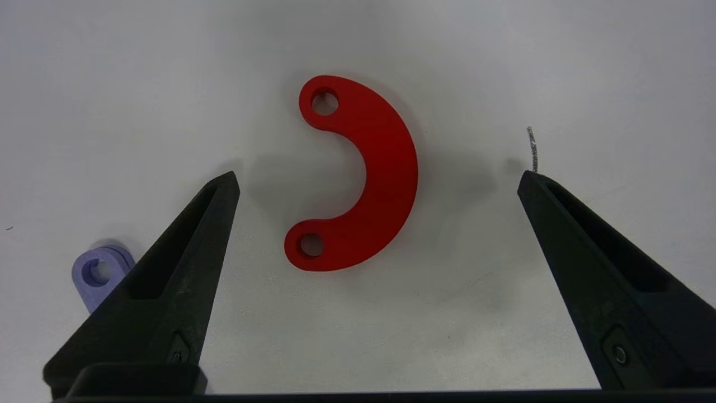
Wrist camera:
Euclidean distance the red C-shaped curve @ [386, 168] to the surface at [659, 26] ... 4.6 inches
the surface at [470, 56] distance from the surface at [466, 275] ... 3.2 inches
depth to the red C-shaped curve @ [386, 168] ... 5.0 inches
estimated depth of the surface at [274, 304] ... 5.3 inches
